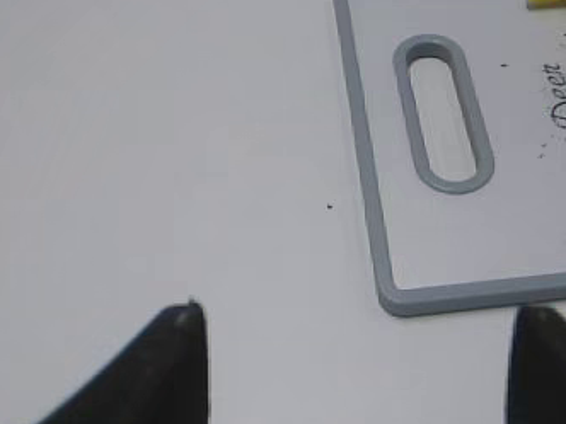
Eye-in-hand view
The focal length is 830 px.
my fingertips and the board at (389, 191), less than 100 mm apart?
No.
